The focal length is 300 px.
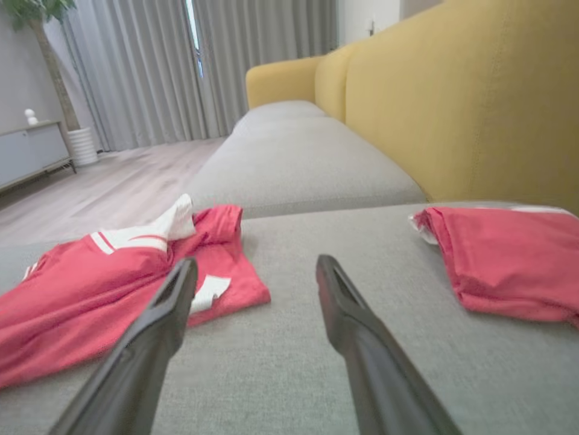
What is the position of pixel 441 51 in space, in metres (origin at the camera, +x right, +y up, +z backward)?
(0.280, 0.309, -0.607)

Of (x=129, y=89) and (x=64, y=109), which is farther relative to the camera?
(x=129, y=89)

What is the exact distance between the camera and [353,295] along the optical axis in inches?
3.51

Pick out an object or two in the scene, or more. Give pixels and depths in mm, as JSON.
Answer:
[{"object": "yellow backrest", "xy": [468, 102], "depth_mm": 535}, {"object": "folded garment", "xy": [529, 266], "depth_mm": 232}]

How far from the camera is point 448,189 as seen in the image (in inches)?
23.78

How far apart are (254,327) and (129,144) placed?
4.080 m

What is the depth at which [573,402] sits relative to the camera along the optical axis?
173mm

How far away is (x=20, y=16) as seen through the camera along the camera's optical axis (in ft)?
7.870

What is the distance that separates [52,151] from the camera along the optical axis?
2.379 meters

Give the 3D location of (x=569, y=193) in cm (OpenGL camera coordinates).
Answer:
(47.4, 4.0, -55.0)

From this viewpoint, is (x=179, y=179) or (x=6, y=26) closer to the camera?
(x=179, y=179)

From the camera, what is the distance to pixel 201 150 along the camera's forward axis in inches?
115.37

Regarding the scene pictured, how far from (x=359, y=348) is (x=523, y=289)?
216mm

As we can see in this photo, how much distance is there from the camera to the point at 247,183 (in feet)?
2.146

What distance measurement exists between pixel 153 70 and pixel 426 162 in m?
3.601

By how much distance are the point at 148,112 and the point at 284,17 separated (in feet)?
6.073

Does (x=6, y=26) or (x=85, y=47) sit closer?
(x=6, y=26)

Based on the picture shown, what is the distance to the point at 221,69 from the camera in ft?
10.999
